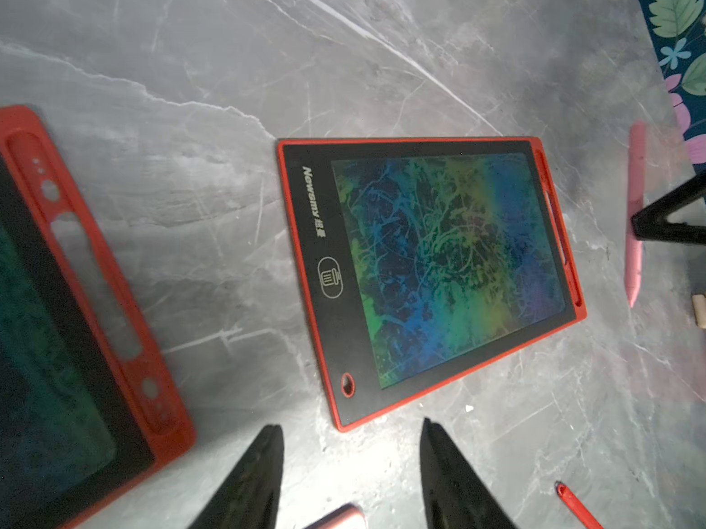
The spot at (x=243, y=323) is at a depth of 143 mm.
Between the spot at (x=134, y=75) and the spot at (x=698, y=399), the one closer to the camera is the spot at (x=134, y=75).
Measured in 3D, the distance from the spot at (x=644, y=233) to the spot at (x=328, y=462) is 233 mm.
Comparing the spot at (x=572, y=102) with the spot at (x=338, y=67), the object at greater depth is the spot at (x=572, y=102).
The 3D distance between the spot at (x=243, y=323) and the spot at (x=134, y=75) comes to 118 mm.
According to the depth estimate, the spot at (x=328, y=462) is 148 mm from the camera.
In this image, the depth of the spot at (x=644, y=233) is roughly 192 mm.
